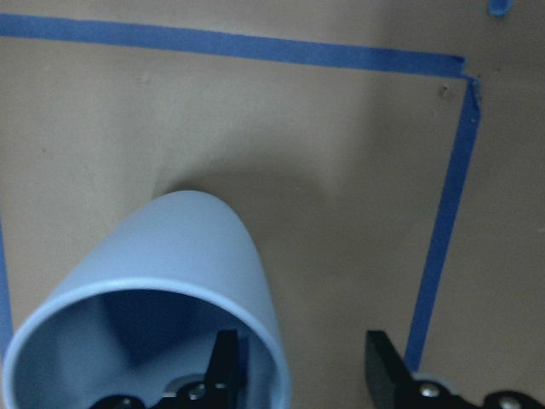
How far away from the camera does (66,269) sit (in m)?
0.221

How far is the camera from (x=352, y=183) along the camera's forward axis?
0.200 m

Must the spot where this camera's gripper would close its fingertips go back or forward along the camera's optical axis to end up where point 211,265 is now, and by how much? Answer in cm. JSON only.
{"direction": "back", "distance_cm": 2.3}

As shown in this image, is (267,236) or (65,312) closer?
(65,312)

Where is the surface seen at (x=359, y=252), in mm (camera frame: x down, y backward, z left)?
(26, -211, -45)

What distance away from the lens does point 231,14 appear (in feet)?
0.585

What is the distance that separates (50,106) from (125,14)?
59 millimetres

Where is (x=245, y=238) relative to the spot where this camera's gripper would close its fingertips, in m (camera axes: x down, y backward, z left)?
(-0.042, -0.033, 0.027)

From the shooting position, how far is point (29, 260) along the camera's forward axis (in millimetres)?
220

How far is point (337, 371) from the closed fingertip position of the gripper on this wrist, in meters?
0.089

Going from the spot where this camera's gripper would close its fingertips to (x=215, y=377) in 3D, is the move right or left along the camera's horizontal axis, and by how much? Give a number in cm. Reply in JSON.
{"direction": "left", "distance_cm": 3.0}

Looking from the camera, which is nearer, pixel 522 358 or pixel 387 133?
pixel 387 133

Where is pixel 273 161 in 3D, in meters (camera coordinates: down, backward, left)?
(-0.021, -0.198, 0.001)

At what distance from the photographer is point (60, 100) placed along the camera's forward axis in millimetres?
192

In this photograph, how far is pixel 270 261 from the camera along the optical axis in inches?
8.44

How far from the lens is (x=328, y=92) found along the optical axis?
0.614 feet

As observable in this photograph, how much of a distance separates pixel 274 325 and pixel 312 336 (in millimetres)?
101

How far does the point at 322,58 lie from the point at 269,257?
0.105 m

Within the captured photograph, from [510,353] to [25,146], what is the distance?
0.289 meters

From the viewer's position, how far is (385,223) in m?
0.206

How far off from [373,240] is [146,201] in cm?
12.1

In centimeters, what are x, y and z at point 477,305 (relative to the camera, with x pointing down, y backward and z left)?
(5.6, -21.8, -11.2)

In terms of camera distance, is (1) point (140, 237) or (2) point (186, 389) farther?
(1) point (140, 237)

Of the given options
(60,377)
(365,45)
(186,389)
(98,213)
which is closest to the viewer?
(186,389)

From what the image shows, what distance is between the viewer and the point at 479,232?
0.205 meters

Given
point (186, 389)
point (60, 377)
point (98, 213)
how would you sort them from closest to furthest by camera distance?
point (186, 389) < point (60, 377) < point (98, 213)

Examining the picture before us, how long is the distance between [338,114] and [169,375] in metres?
0.142
